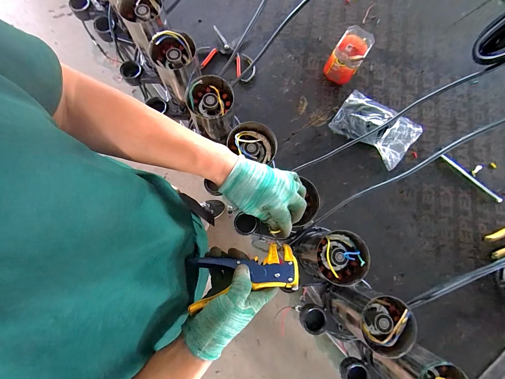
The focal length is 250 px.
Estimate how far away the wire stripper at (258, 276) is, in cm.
38.4
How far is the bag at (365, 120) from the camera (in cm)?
64.2
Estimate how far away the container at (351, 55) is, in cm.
64.9
